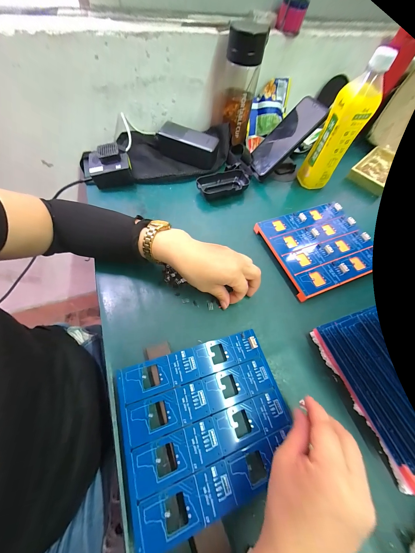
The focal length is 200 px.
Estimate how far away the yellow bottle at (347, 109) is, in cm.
39.5
